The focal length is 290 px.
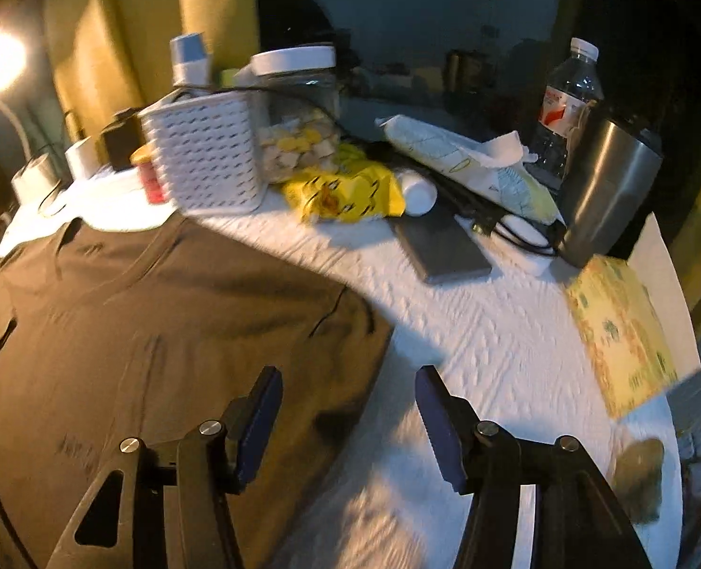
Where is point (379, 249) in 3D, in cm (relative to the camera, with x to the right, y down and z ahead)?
(2.3, -2.8, 22.9)

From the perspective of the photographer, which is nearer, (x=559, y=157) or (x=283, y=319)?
(x=283, y=319)

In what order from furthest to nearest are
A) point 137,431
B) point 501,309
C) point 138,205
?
1. point 138,205
2. point 501,309
3. point 137,431

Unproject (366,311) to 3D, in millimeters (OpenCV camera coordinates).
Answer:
(10, 16, 176)

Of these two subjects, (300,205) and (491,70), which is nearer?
(300,205)

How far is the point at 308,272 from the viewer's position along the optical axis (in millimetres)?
194

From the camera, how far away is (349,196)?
0.727 ft

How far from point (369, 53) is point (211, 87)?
371 millimetres

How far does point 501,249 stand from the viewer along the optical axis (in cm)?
23.1

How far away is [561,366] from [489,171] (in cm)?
15.9

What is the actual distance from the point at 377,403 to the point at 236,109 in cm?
22.5

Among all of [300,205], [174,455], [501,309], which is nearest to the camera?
[174,455]

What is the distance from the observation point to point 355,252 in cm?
22.5

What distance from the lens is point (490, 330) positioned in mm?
182

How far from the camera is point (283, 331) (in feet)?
0.55

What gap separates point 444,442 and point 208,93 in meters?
0.26

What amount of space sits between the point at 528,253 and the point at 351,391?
185 millimetres

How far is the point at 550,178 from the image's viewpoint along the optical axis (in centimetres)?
24.7

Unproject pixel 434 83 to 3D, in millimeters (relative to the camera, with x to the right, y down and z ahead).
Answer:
(163, -393, 455)

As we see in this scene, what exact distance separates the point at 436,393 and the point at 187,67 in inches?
12.16

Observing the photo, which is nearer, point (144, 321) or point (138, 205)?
point (144, 321)

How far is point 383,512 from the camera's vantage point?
109 mm

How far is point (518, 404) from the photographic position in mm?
147
